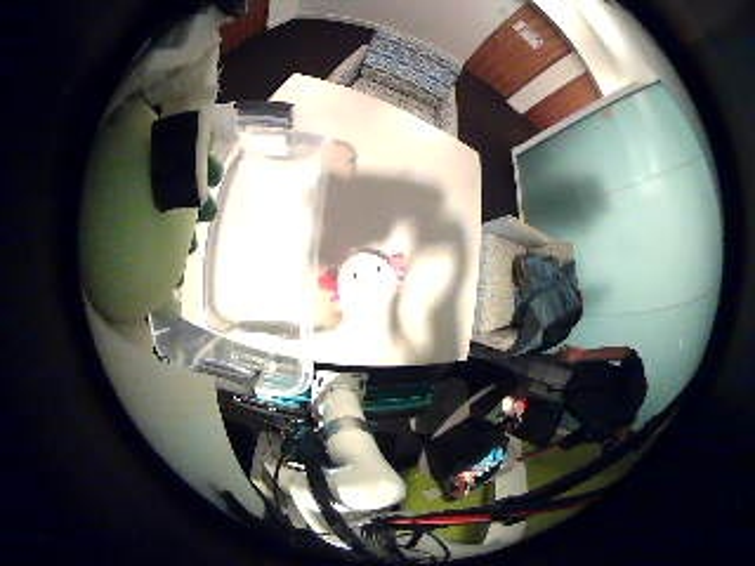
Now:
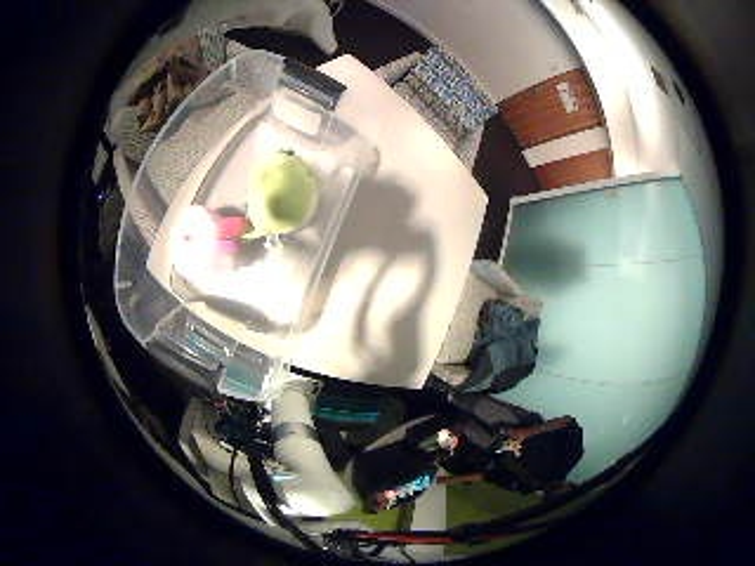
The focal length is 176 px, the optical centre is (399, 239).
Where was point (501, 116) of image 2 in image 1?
[472, 74]
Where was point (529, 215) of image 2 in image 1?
[534, 161]
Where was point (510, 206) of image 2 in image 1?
[513, 157]
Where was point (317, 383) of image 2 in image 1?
[360, 376]
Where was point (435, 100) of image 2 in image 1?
[397, 82]
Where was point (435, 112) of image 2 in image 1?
[402, 92]
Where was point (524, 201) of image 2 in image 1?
[525, 149]
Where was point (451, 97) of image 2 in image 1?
[413, 73]
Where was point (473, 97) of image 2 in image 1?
[434, 66]
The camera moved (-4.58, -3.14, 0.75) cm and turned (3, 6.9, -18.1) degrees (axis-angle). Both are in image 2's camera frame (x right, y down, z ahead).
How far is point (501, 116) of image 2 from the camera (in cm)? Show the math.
Match in image 1: (472, 74)
Lens distortion: too large to triangulate
Depth by eye ≈ 336.9 cm
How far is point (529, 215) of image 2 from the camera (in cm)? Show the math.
Match in image 1: (534, 161)
Lens distortion: too large to triangulate
Depth by eye ≈ 231.6 cm
